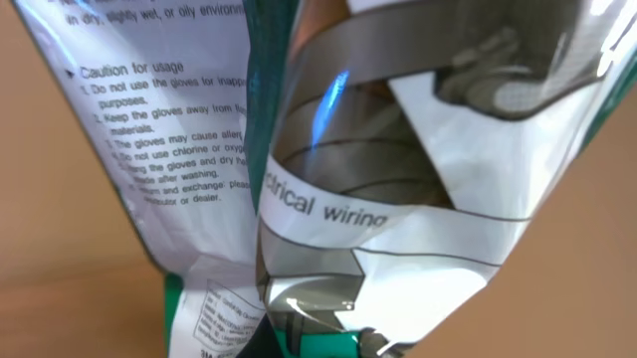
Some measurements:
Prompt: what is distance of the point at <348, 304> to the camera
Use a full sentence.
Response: The point at <348, 304> appears at a camera distance of 95 mm.

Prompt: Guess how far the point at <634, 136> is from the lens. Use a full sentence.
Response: The z-distance from the camera to the point at <634, 136> is 484 mm.

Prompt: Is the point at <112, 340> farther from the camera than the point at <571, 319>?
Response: no

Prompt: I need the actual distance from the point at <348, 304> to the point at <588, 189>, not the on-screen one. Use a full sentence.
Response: The vector from the point at <348, 304> to the point at <588, 189> has a length of 571 mm.

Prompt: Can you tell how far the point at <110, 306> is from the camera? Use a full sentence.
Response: Measured from the camera, the point at <110, 306> is 308 mm away.

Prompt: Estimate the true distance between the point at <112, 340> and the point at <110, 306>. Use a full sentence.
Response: The point at <112, 340> and the point at <110, 306> are 39 mm apart.

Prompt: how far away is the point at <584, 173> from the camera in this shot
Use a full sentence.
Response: The point at <584, 173> appears at a camera distance of 492 mm.

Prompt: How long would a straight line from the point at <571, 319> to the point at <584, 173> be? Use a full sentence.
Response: The distance of the point at <571, 319> from the point at <584, 173> is about 219 mm.

